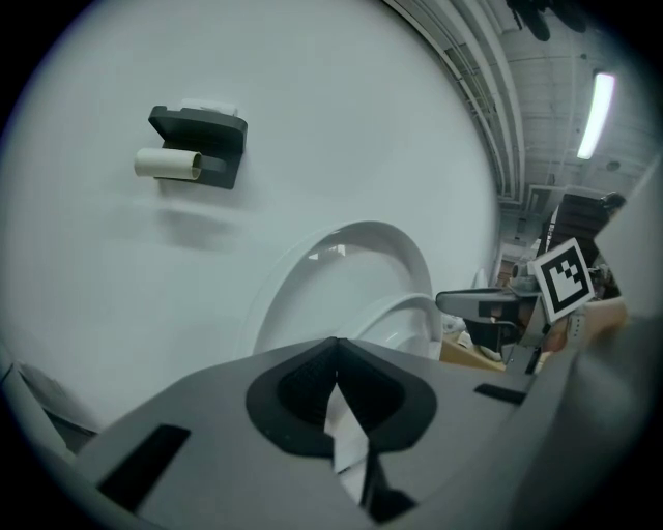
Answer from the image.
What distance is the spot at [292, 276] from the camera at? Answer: 0.148 meters
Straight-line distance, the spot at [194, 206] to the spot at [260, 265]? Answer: 0.177 meters
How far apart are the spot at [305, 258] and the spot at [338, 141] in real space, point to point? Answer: 0.361 meters
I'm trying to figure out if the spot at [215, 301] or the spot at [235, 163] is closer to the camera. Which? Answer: The spot at [235, 163]
